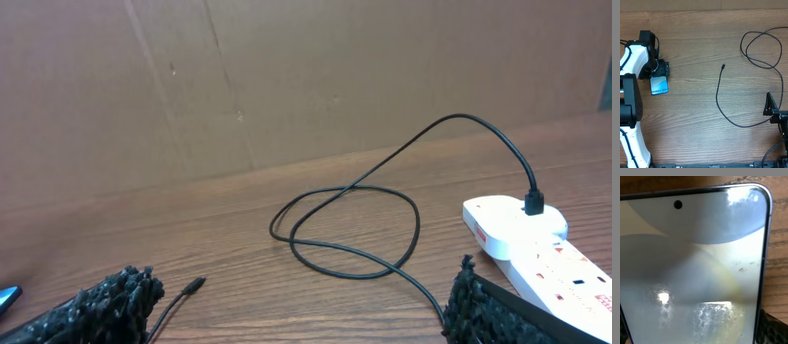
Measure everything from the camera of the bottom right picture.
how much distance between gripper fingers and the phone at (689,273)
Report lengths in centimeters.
About 3.4 cm.
